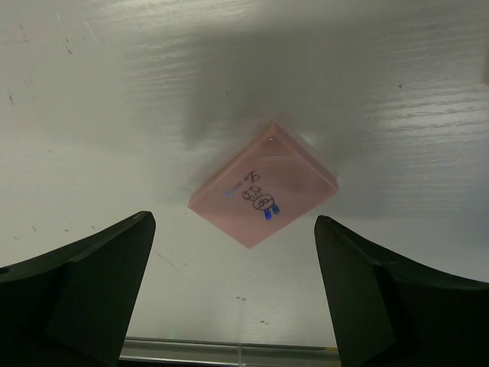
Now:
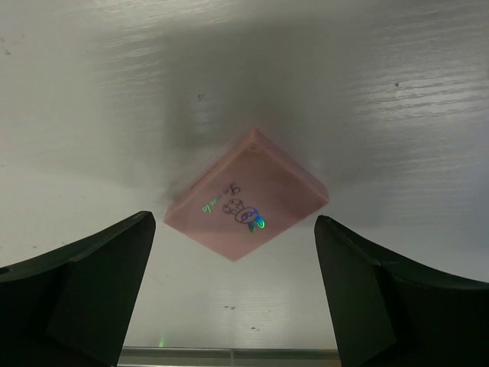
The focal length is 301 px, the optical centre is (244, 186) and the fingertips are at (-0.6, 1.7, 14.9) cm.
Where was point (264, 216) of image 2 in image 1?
[279, 203]
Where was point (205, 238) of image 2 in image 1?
[224, 224]
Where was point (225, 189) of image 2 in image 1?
[246, 176]
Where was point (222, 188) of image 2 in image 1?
[243, 175]
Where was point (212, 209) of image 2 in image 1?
[233, 195]
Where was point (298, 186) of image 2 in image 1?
[311, 176]
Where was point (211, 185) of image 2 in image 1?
[233, 172]
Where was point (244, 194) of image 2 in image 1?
[263, 182]
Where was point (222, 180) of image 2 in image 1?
[244, 167]
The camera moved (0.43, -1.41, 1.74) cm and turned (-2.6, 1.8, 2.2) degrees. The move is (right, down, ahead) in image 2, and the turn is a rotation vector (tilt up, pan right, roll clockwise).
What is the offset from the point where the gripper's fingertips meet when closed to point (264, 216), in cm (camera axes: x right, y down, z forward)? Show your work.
Same point in image 1: (279, 203)
Lens distortion: small
Corrected for the turn = (279, 203) rotated by (2.6, -1.8, -2.2) degrees = (270, 188)
Parallax in y = 188 − 216 = -28 px
Pixels from centre = 188 − 186 = 2 px
Depth = (focal length × move down − pixels from centre × move ahead) / parallax = (301 × (-1.41) − 2 × 1.74) / (-28) = (-424.41 − 3.48) / (-28) = -427.89 / (-28) = 15.3 cm
Right of the camera = (x − centre x) × depth / focal length = (264 − 244) × 15.3 / 301 = 1.0 cm
Down from the camera = (y − centre y) × depth / focal length = (216 − 186) × 15.3 / 301 = 1.5 cm
From the fingertips = (right, down, depth) − fingertips = (1.0, 1.5, 15.3) − (-0.6, 1.7, 14.9) = (1.6, -0.2, 0.4) cm
Would the fingertips close on that exact spot? yes
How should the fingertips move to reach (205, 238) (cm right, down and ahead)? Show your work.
Same point in image 1: (224, 224)
Lens distortion: small
Corrected for the turn = (224, 224) rotated by (2.6, -1.8, -2.2) degrees = (216, 211)
Parallax in y = 211 − 238 = -27 px
Pixels from centre = 211 − 186 = 25 px
Depth = (focal length × move down − pixels from centre × move ahead) / parallax = (301 × (-1.41) − 25 × 1.74) / (-27) = (-424.41 − 43.5) / (-27) = -467.91 / (-27) = 17.3 cm
Right of the camera = (x − centre x) × depth / focal length = (205 − 244) × 17.3 / 301 = -2.2 cm
Down from the camera = (y − centre y) × depth / focal length = (238 − 186) × 17.3 / 301 = 3.0 cm
From the fingertips = (right, down, depth) − fingertips = (-2.2, 3.0, 17.3) − (-0.6, 1.7, 14.9) = (-1.6, 1.3, 2.4) cm
Would the fingertips close on that exact spot? no
